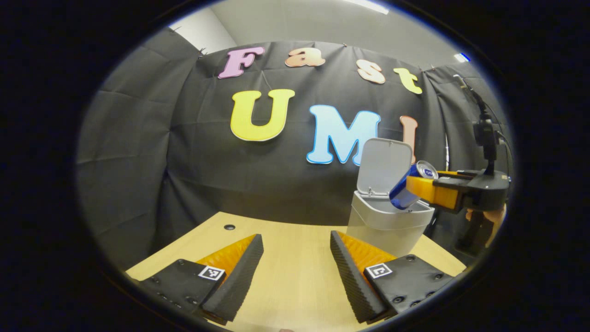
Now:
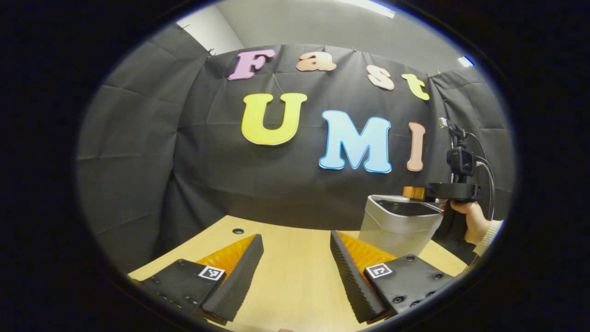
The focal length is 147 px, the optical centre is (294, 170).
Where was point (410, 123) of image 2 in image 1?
[401, 117]
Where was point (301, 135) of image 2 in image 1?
[289, 130]
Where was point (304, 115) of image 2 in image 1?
[292, 110]
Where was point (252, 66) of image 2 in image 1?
[242, 64]
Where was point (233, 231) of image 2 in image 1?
[225, 227]
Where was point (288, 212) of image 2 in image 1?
[278, 207]
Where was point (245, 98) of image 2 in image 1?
[234, 96]
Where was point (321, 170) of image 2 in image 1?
[309, 165]
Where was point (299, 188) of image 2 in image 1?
[288, 183]
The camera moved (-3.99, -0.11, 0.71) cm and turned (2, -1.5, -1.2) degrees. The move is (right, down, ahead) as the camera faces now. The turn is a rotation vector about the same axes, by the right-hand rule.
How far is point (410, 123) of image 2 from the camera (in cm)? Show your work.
In image 1: (401, 117)
Lens distortion: too large to triangulate
Estimated depth ≈ 67.9 cm
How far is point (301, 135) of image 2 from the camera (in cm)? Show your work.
In image 1: (289, 130)
Lens distortion: too large to triangulate
Estimated depth ≈ 75.0 cm
